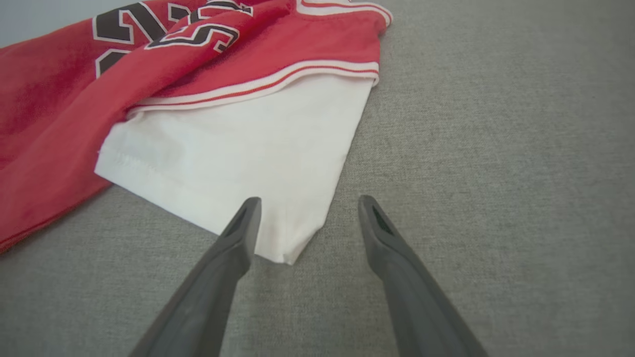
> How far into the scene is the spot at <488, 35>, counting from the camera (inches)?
6.9
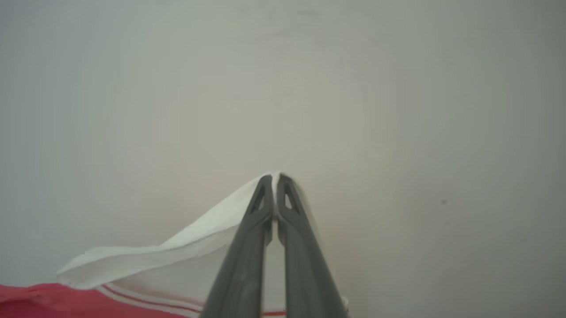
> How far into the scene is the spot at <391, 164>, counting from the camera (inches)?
12.6
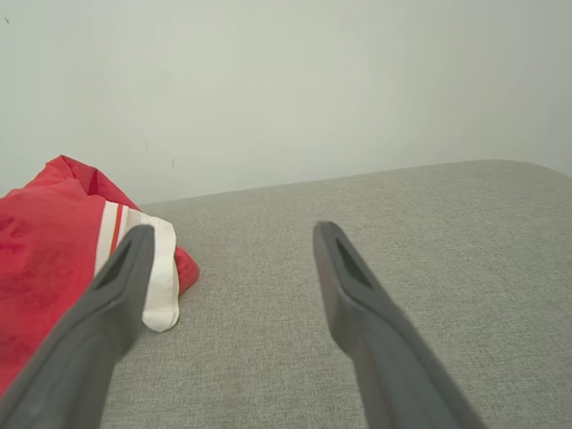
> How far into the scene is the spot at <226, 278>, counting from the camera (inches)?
12.3
